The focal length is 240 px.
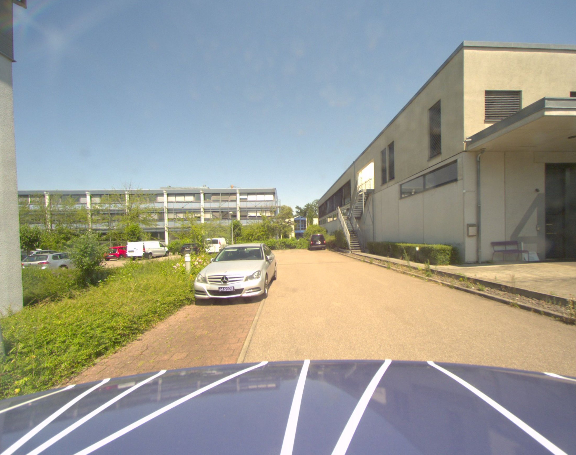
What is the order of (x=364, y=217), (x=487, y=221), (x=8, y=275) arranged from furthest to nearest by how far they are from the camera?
(x=364, y=217) > (x=487, y=221) > (x=8, y=275)

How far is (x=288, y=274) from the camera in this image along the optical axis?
11.0 metres

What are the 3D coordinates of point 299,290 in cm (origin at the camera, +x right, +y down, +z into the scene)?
(41, 204, 764)

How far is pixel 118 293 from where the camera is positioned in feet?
20.2

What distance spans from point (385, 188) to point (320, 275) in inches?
415

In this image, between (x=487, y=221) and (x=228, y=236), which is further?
(x=228, y=236)

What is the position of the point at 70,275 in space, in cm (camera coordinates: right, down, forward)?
(-1173, 266, 1398)

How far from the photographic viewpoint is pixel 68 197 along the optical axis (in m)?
38.7

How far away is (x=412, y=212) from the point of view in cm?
1360

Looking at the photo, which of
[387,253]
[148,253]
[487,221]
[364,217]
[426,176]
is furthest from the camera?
[148,253]

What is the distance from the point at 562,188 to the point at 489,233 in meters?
4.24

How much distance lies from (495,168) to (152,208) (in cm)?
4487

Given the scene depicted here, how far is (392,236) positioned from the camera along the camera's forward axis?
16.3 metres

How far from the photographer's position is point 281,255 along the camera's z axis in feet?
75.4

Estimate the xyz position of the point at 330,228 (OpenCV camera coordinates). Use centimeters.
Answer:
(744, 26, 4085)

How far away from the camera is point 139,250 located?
25.1 m

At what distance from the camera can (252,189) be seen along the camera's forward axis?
42259 millimetres

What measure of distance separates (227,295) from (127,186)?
1483 inches

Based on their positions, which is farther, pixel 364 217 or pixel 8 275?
pixel 364 217

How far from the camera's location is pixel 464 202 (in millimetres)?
9466

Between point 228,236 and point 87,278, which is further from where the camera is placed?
point 228,236

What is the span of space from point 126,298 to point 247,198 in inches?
1486

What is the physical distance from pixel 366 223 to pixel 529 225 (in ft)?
41.6
